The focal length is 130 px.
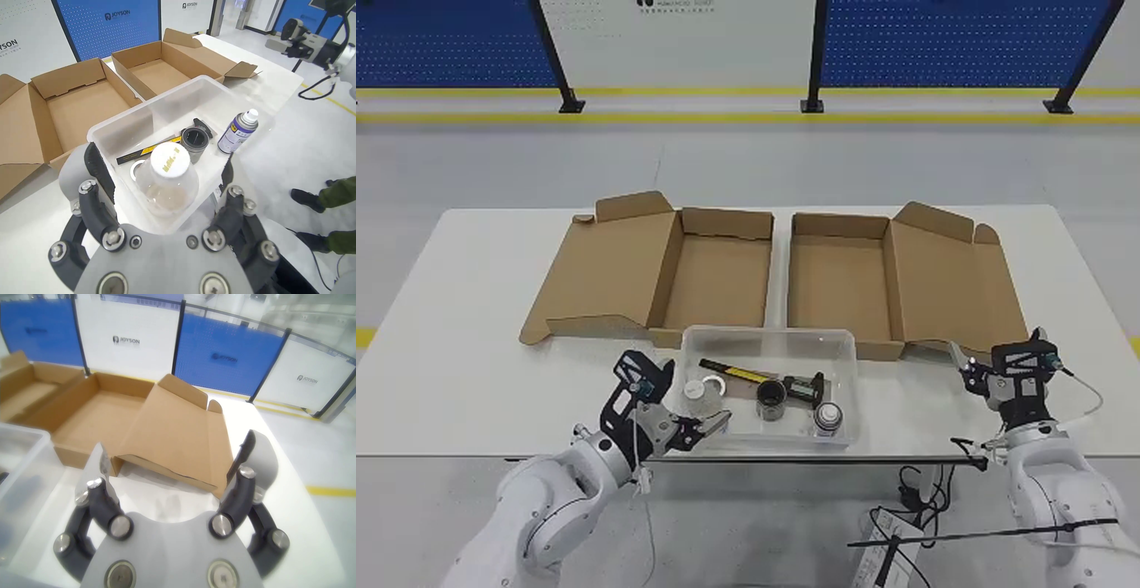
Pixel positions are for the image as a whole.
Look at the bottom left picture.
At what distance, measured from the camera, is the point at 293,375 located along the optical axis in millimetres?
2234

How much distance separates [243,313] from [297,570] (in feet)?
8.30

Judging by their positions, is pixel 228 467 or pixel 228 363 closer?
pixel 228 467

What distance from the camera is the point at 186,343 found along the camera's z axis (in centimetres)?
195.1

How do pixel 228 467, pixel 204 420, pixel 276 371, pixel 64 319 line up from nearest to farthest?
pixel 228 467 < pixel 204 420 < pixel 64 319 < pixel 276 371

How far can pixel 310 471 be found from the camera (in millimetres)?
1583

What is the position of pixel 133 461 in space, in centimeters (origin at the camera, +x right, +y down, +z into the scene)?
(-7.3, 4.7, 23.6)

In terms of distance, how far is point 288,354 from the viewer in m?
2.01

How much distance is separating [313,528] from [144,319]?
248.4cm

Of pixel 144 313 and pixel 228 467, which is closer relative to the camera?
pixel 228 467

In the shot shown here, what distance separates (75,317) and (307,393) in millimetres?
4151

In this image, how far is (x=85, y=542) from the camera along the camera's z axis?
0.07m

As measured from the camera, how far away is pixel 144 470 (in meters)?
0.29

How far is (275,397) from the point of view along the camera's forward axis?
100.38 inches

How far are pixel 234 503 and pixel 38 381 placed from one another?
2.375 feet

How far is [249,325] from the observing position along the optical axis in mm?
1785

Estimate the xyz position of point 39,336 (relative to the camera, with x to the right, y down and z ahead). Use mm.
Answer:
(-2207, -1609, 1948)
